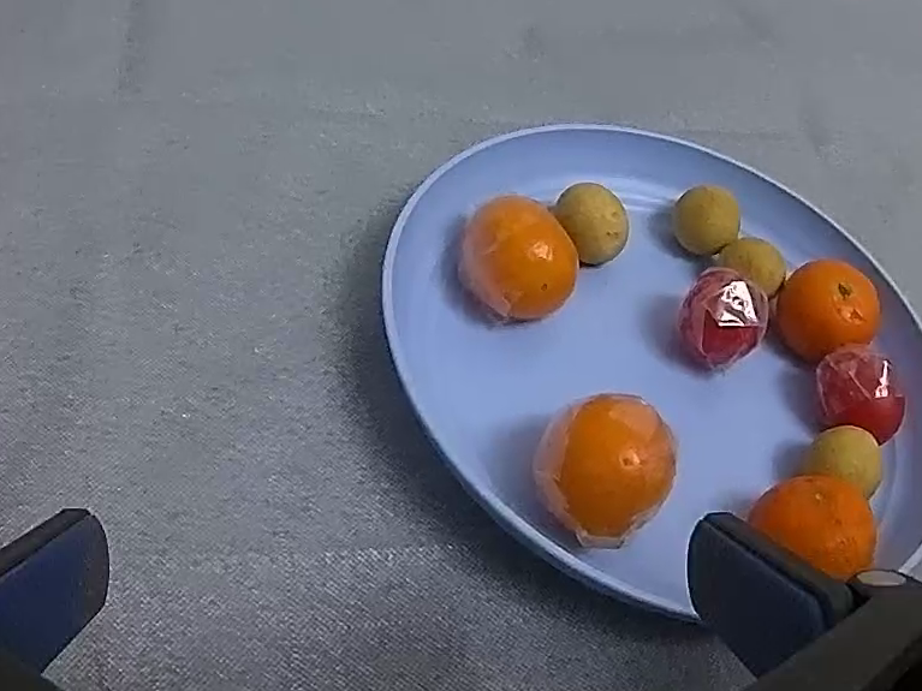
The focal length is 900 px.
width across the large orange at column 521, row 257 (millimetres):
37
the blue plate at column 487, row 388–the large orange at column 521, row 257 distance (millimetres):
42
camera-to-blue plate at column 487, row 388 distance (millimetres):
270
